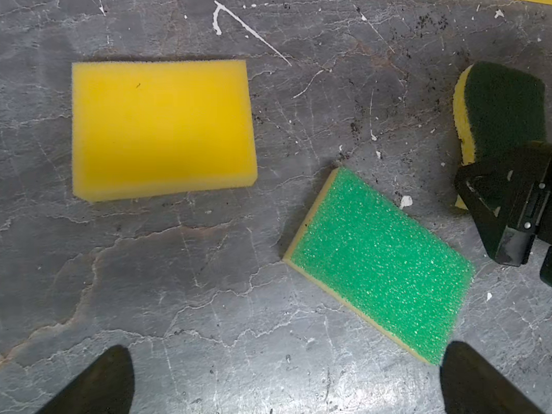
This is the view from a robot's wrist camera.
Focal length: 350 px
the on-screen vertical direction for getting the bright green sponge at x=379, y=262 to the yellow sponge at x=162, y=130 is up
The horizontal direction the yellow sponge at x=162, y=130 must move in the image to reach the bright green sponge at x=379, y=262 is right.
